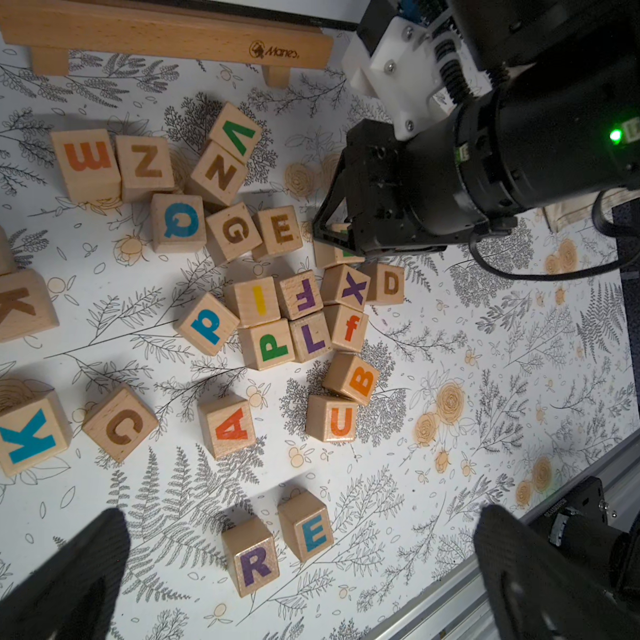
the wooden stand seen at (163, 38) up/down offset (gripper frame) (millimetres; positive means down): -128
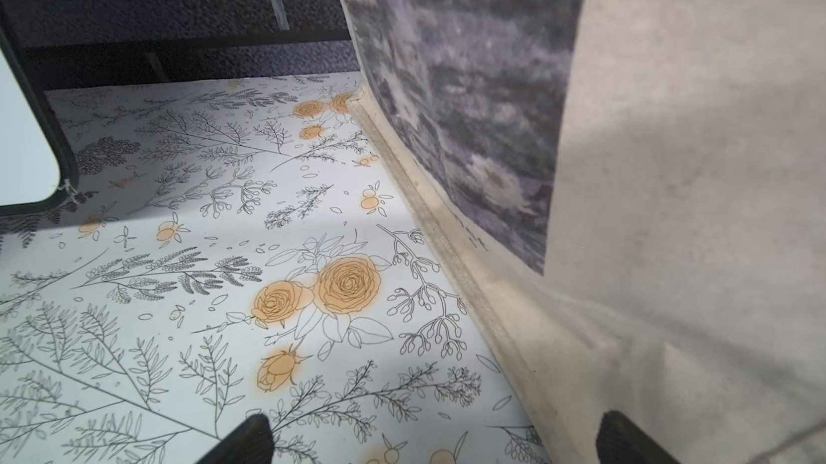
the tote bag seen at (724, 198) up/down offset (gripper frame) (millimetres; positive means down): -65
